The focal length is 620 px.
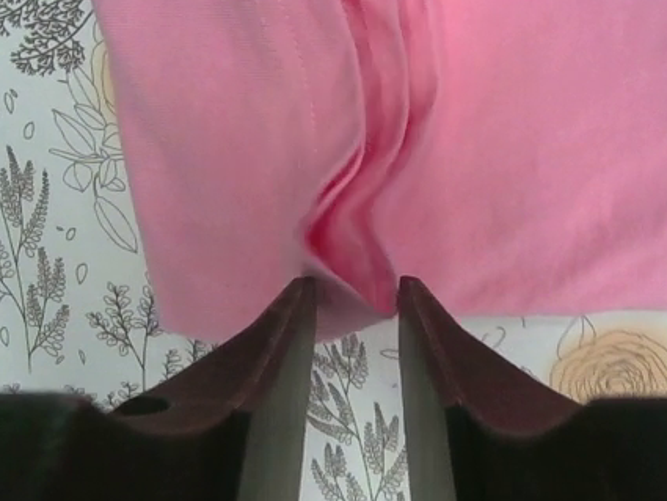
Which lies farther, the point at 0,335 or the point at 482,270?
the point at 0,335

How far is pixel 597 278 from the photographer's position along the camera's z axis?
179mm

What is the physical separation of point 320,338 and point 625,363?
0.315 ft

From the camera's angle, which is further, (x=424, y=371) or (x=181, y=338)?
(x=181, y=338)

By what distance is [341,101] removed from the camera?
15.6cm

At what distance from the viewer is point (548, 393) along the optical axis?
8.1 centimetres

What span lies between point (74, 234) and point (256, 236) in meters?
0.065

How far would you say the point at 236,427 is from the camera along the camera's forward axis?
0.214 ft

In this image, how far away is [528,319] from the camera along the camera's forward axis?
0.628 ft

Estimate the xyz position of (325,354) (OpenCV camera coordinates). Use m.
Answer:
(-0.002, 0.033, 0.202)

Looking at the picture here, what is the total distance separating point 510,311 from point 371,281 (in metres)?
0.045

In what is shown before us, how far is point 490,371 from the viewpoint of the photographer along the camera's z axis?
0.089 m

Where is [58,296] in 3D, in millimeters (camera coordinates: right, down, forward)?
(-90, 15, 207)

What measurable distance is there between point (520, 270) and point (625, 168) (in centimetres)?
4.2

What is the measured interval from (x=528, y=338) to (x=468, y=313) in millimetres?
22

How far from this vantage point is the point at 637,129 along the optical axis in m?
0.167

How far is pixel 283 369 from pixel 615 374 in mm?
141

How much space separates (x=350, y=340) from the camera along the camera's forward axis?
0.656 feet

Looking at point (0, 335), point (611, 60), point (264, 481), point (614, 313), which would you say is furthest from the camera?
point (0, 335)

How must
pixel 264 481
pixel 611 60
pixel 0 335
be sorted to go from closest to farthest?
pixel 264 481 < pixel 611 60 < pixel 0 335

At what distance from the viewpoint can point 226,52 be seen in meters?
0.161

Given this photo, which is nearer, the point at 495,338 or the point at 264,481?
the point at 264,481

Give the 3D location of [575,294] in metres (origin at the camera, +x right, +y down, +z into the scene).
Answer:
(0.072, 0.013, 0.182)
